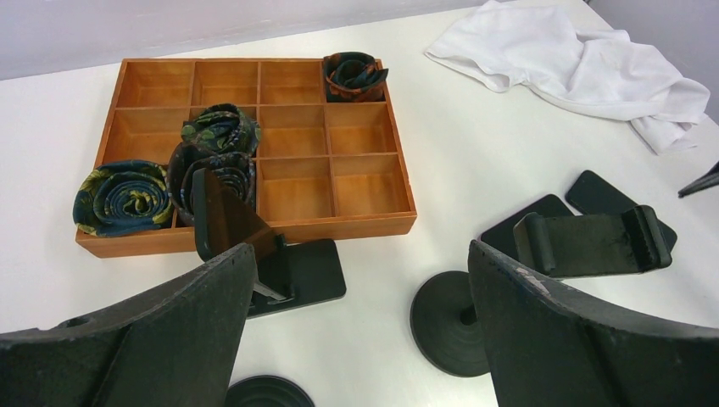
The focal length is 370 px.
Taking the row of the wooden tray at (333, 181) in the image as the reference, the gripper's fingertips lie below it.
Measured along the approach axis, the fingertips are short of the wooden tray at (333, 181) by 21 cm.
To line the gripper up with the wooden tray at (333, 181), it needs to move 3 cm left.
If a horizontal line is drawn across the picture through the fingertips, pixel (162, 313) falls below it.
